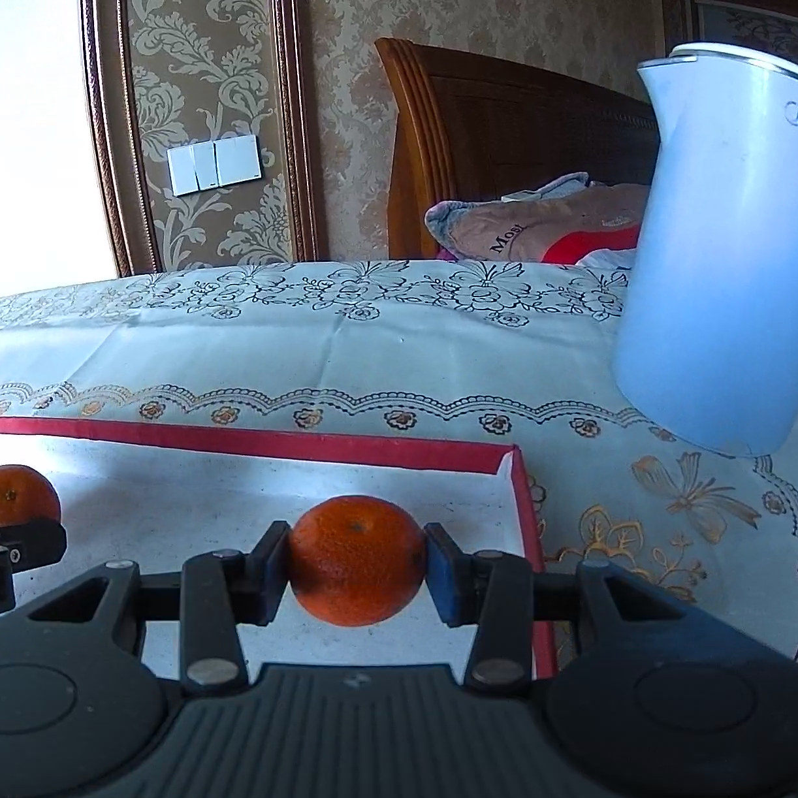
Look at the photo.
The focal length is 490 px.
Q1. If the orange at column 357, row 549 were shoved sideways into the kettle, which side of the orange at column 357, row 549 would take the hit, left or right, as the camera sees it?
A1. right

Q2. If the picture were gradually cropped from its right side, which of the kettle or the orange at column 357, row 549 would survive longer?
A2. the orange

